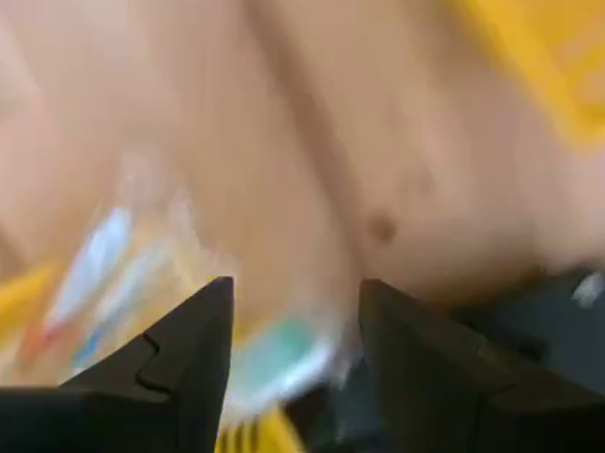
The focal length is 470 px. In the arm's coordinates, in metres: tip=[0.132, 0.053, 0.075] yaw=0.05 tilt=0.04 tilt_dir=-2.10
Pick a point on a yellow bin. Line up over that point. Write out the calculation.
Yellow bin: pixel (602, 23)
Spot straight below the gripper: (291, 176)
Offset right in the picture ≈ 0.108 m
Offset up in the picture ≈ 0.060 m
Picture right, in the arm's axes = (cos(yaw), sin(yaw)) = (cos(0.05), sin(0.05)) = (0.999, 0.050)
Picture up, in the arm's axes = (-sin(yaw), cos(yaw)) = (-0.050, 0.999)
Move = offset right × picture right + offset up × picture up = 0.108 × (0.999, 0.050) + 0.060 × (-0.050, 0.999) = (0.105, 0.065) m
Goal = tip + move = (0.132, 0.053) + (0.105, 0.065) = (0.237, 0.118) m
Length of the move = √(0.105² + 0.065²) = 0.123 m
Already lined up (within 0.02 m)? 0.123 ≥ 0.02, so no
